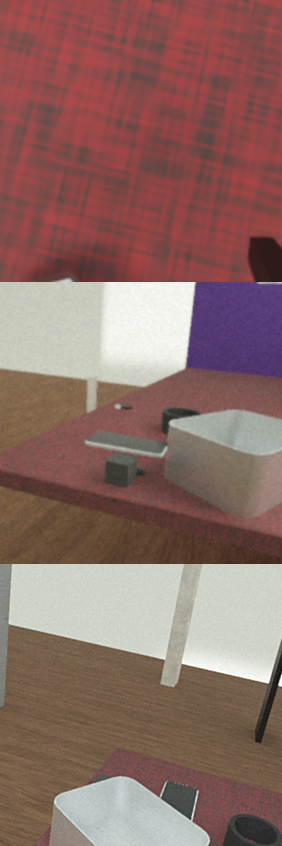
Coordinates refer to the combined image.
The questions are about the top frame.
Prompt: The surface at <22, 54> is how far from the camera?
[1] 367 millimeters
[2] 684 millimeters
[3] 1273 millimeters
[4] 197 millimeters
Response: [4] 197 millimeters

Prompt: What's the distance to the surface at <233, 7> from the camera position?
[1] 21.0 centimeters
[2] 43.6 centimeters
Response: [1] 21.0 centimeters

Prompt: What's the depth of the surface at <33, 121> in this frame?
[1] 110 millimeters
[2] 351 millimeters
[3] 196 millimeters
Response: [3] 196 millimeters

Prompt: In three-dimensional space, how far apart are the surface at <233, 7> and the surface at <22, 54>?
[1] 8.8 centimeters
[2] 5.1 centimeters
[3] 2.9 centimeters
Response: [1] 8.8 centimeters

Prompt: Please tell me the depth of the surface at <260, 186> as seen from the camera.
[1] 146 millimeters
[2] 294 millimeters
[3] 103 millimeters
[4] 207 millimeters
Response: [4] 207 millimeters

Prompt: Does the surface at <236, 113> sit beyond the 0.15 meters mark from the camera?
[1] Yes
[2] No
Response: [1] Yes

